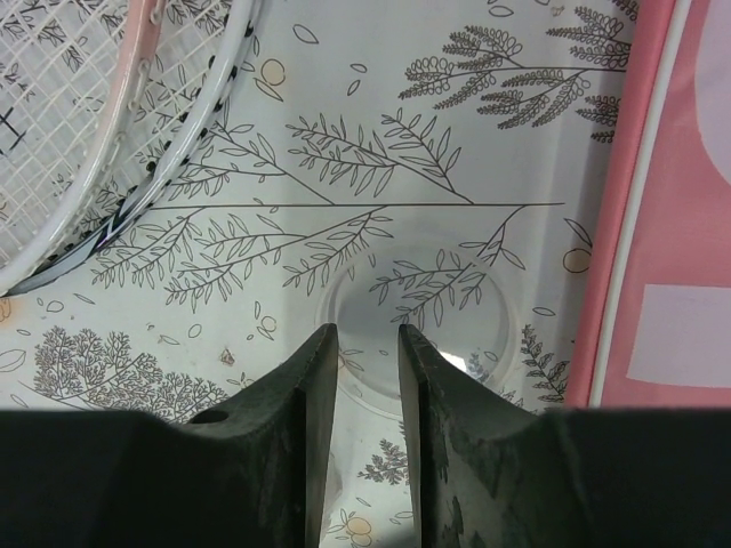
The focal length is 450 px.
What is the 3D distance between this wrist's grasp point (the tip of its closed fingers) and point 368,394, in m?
0.03

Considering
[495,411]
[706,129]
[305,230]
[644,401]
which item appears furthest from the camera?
[305,230]

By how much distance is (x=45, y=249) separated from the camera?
0.14 metres

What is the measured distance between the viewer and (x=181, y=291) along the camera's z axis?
162 millimetres

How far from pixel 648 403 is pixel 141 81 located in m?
0.17

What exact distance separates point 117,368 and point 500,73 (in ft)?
0.58

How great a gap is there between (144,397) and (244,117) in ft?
0.40

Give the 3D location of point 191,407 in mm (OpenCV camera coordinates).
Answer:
(-72, 52, 180)

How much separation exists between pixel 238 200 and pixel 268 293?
0.110 feet

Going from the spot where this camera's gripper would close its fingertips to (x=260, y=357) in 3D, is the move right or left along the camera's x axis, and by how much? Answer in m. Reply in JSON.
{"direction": "left", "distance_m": 0.039}

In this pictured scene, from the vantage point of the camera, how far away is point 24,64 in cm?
13.7

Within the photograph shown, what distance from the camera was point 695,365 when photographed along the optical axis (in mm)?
118

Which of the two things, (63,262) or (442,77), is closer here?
(442,77)

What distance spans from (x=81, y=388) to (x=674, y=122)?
226mm

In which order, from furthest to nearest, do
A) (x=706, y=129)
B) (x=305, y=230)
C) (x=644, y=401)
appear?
(x=305, y=230), (x=644, y=401), (x=706, y=129)

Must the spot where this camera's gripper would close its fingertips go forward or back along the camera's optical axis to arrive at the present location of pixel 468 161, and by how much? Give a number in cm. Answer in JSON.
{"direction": "back", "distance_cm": 1.8}

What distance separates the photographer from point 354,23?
124mm

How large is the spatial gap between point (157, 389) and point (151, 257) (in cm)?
5.7

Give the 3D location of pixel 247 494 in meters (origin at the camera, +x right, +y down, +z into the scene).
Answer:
(-0.015, 0.027, 0.054)

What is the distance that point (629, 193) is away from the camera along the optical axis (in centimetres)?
10.8

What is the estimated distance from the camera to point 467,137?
0.13m

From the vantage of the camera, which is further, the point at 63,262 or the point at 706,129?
the point at 63,262

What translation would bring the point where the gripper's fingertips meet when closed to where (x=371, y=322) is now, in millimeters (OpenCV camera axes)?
(2, -4, 5)

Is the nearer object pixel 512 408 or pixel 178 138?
pixel 512 408

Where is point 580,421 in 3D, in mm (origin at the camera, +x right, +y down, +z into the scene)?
(16, 11, 33)

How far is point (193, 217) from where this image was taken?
0.498 ft

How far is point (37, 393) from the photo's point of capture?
19.2cm
